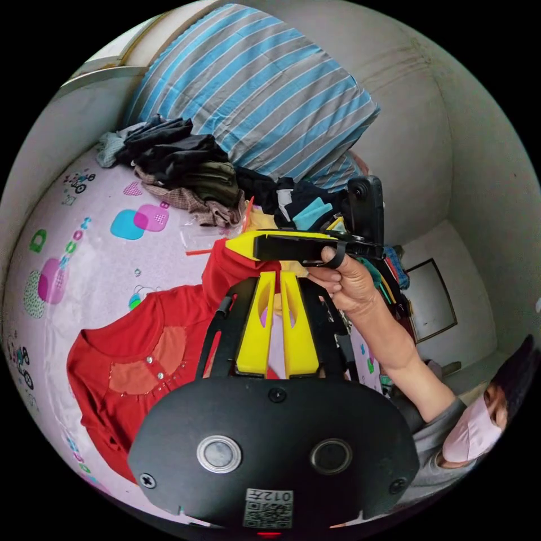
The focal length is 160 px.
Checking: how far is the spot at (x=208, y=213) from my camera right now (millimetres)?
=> The spot at (x=208, y=213) sits about 543 mm away.
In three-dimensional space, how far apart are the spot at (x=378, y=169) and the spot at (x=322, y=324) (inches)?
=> About 87.3 in, straight-line.
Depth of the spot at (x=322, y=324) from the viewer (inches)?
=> The spot at (x=322, y=324) sits about 3.1 in away.
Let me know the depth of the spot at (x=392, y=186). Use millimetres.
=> I'd estimate 1628 mm.
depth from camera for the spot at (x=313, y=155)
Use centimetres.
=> The camera is 74.3 cm from the spot at (x=313, y=155).
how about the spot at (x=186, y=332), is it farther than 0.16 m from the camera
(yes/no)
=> yes
